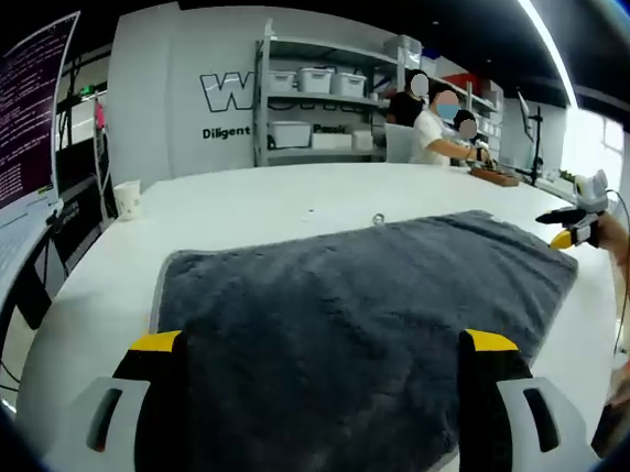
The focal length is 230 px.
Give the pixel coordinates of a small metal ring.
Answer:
(378, 219)

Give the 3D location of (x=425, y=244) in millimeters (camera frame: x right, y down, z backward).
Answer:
(173, 14, -336)

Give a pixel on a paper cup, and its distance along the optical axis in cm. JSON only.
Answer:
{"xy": [128, 199], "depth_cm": 41.6}

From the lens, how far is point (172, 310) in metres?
0.19

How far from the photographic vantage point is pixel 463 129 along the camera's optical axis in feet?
5.67

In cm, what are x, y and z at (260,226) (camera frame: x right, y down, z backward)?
(-9.8, -1.8, -41.1)

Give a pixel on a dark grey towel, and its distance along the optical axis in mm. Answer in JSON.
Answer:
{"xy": [350, 299], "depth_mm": 224}

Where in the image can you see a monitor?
(14, 145)

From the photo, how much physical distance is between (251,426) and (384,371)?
0.10 meters

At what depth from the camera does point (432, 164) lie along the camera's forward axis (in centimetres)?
142.5

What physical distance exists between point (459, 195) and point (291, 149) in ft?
6.01

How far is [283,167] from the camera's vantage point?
0.98 metres

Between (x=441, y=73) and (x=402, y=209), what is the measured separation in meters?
4.47

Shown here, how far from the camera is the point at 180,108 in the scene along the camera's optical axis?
1905mm

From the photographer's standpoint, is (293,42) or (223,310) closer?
(223,310)

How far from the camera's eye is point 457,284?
0.798 ft

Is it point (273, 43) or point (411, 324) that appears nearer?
point (411, 324)

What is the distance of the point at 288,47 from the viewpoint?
1.76m

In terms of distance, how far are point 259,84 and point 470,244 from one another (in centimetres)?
252.6

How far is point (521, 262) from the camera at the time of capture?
0.28 m

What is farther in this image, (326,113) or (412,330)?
(326,113)

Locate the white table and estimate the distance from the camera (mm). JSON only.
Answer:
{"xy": [240, 206], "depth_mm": 510}
